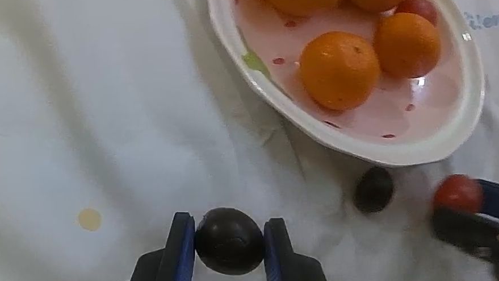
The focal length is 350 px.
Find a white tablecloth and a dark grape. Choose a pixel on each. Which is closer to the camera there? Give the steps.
White tablecloth: at (67, 46), depth ~ 15.1 cm
Dark grape: at (230, 240), depth ~ 11.3 cm
Comparison: 11.3 < 15.1
Closer to the camera: dark grape
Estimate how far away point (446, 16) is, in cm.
21.8
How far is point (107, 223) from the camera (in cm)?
14.1
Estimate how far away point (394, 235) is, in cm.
17.3
